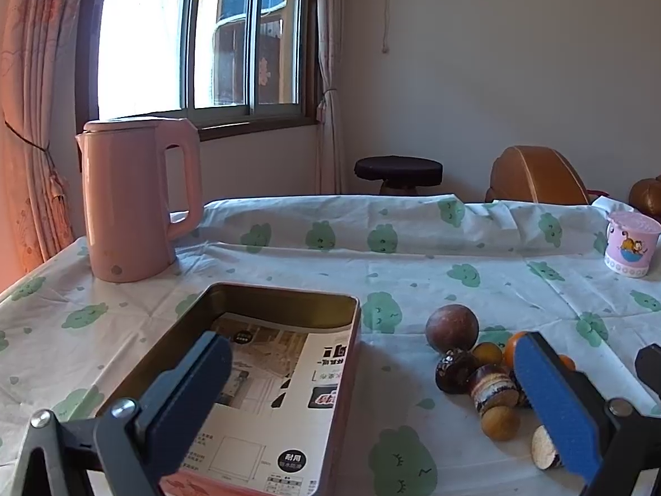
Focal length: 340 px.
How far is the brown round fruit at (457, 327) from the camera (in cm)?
29.5
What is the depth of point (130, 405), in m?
0.063
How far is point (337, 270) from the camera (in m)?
0.441
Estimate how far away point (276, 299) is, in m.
0.315
